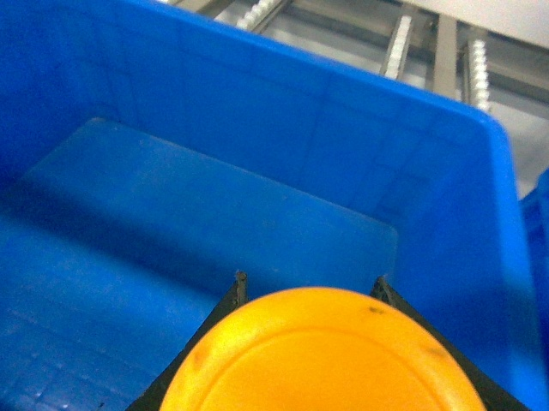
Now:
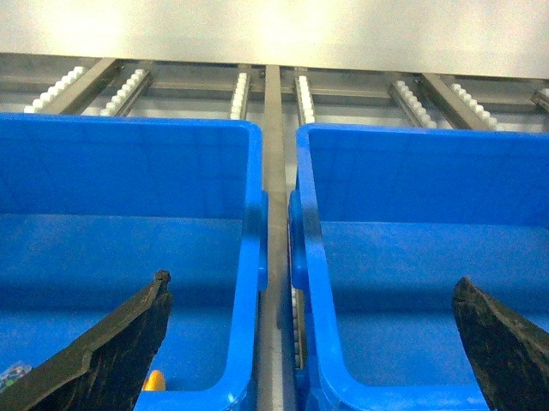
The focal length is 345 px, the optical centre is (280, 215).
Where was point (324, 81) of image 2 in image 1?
[502, 55]
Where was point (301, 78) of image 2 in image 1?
[478, 43]
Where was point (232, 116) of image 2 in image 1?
[389, 72]
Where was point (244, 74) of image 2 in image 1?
[408, 19]
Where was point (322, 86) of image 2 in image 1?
[499, 61]
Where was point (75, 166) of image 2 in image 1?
[220, 97]
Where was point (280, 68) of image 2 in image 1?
[456, 22]
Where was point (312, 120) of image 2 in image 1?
[485, 106]
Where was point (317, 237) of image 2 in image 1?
out of view
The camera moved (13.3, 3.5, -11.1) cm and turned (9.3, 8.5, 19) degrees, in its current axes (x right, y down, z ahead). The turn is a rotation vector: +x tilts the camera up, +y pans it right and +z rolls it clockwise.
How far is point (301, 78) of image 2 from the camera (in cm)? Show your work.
Same point in image 1: (478, 43)
Lens distortion: small
With the camera's turn undone = (478, 43) rotated by (-9.3, -8.5, -19) degrees = (356, 76)
Shift in x = 356 − 301 = 55 px
Pixels from centre = 356 − 280 = 76 px
Depth = (focal length × move right − pixels from centre × move ahead) / shift = (345 × 13.3 − 76 × (-11.1)) / 55 = (4588.5 − (-843.6)) / 55 = 5432.1 / 55 = 98.8 cm
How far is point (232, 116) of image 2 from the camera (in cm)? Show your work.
Same point in image 1: (389, 72)
Lens distortion: small
With the camera's turn undone = (389, 72) rotated by (-9.3, -8.5, -19) degrees = (292, 119)
Shift in x = 292 − 232 = 60 px
Pixels from centre = 292 − 280 = 12 px
Depth = (focal length × move right − pixels from centre × move ahead) / shift = (345 × 13.3 − 12 × (-11.1)) / 60 = (4588.5 − (-133.2)) / 60 = 4721.7 / 60 = 78.7 cm
